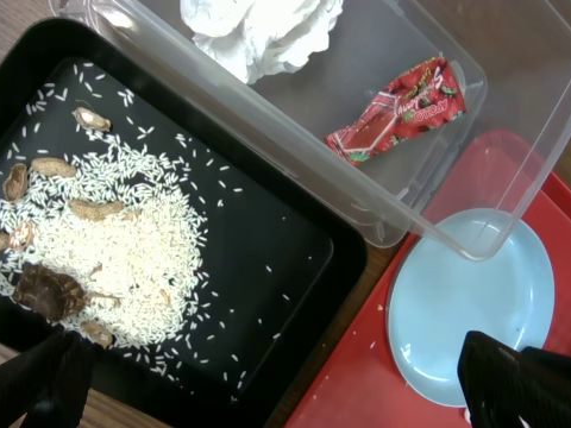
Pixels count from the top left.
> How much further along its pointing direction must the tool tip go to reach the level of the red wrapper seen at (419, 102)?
0.257 m
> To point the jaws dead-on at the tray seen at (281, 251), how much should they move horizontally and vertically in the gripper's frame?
Right 0.005 m, down 0.092 m
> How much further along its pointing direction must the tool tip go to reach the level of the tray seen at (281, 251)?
0.199 m
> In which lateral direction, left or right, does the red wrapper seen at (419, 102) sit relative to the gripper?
Right
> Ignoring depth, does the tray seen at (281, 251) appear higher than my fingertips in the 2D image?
Yes
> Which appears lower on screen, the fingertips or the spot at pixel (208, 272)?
The fingertips
